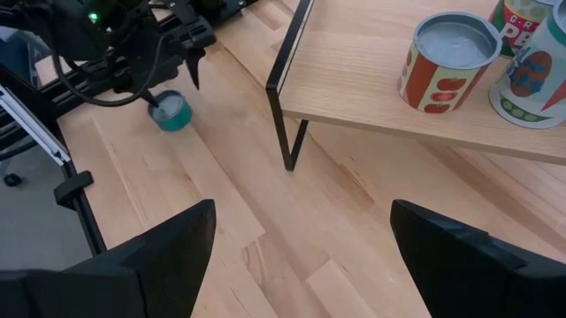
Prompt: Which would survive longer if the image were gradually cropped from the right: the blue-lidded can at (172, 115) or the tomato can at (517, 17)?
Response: the blue-lidded can

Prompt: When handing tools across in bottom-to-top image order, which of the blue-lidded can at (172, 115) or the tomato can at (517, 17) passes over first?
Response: the blue-lidded can

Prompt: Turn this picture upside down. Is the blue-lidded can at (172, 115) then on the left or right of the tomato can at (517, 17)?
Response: right

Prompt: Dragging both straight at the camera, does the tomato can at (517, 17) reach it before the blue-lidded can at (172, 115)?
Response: yes

